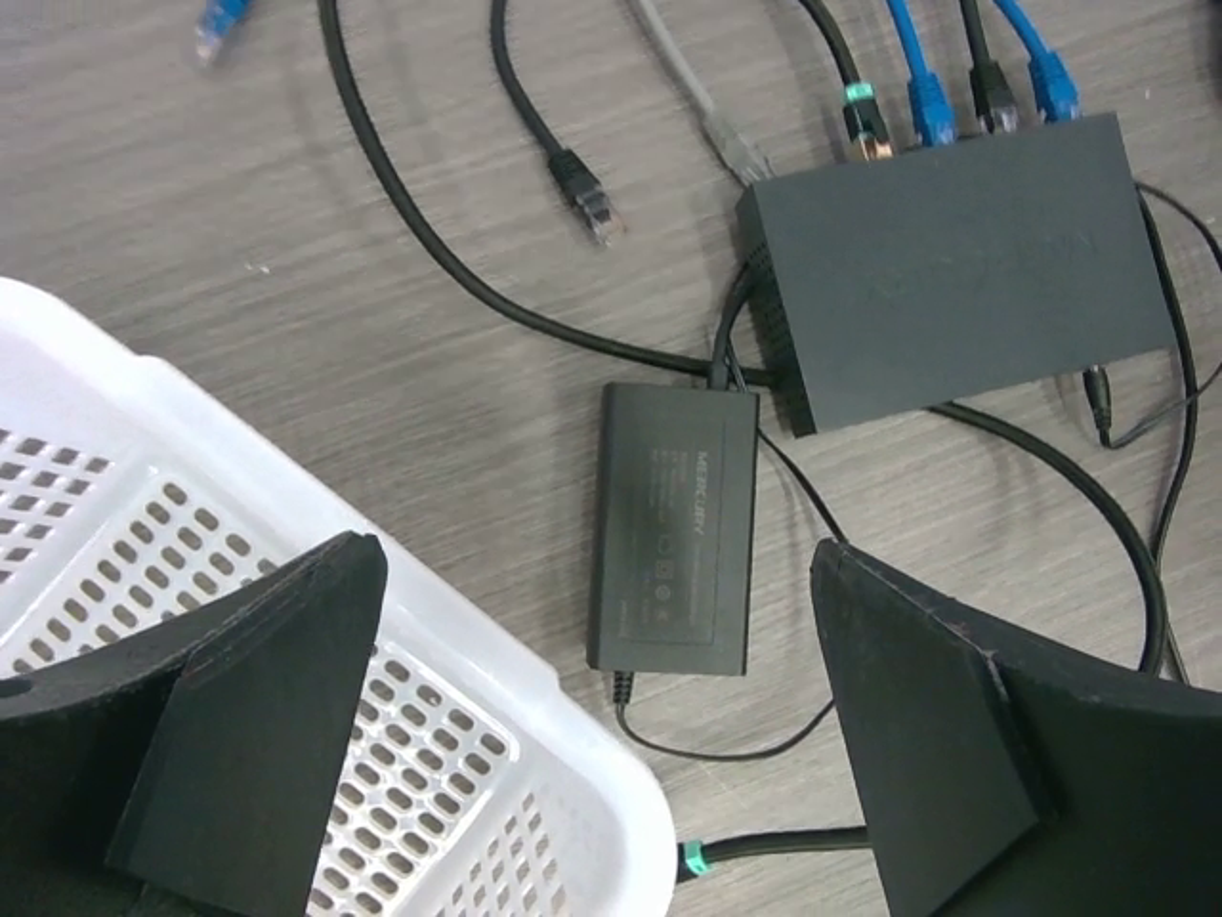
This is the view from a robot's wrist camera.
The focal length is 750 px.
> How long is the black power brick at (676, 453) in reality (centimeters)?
Best guess, 10.2 cm.
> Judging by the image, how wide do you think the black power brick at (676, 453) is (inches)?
Looks like 2.2 in.
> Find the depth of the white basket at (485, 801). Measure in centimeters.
The depth is 29.8 cm.
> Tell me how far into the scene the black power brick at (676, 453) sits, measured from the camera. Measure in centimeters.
Roughly 27.3 cm.
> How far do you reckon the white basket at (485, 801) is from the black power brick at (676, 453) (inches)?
Around 6.3 in, point to point.
